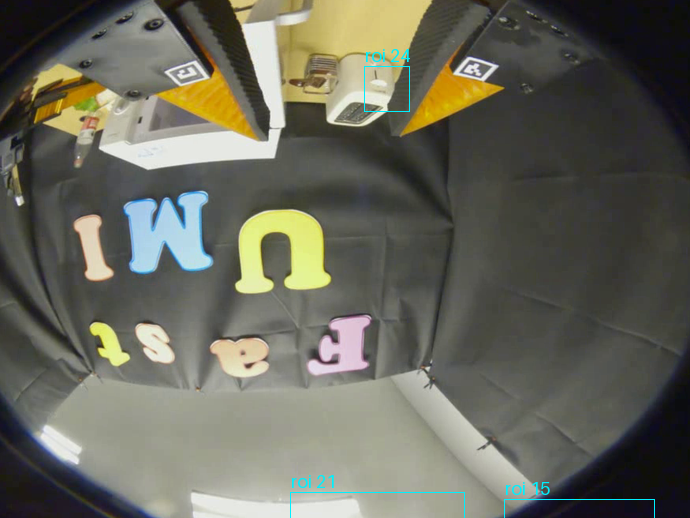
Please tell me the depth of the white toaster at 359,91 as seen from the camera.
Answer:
17.5 inches.
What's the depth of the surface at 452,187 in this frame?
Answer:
36.1 inches.
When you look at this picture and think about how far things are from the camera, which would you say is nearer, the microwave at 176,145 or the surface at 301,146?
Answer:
The microwave at 176,145.
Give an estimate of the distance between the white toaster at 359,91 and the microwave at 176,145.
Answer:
17.8 inches.
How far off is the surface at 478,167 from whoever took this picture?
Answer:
30.0 inches.
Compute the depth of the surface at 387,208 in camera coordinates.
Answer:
36.0 inches.
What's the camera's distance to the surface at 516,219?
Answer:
26.4 inches.
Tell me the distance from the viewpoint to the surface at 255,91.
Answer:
3.7 inches.
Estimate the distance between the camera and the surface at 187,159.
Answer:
22.6 inches.
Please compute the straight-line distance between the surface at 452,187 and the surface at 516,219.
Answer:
13.0 inches.
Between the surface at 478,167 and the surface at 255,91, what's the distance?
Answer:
35.2 inches.
